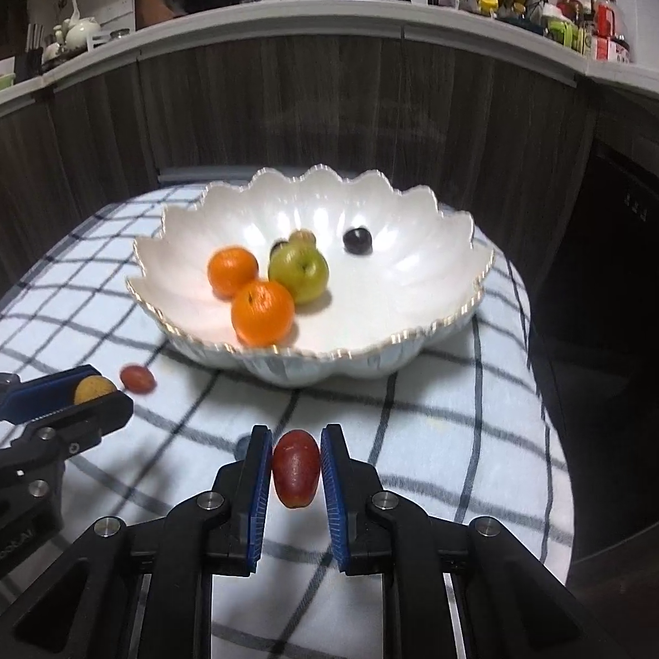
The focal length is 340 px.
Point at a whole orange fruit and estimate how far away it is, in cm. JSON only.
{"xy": [262, 315], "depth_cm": 22.7}
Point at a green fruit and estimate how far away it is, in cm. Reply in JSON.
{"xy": [298, 267], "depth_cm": 25.0}
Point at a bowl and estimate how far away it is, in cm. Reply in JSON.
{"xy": [389, 302], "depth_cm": 28.0}
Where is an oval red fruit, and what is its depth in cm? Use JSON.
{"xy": [296, 463], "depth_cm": 11.0}
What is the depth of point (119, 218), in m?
0.438
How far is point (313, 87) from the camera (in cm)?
54.1
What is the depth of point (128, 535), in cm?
6.6
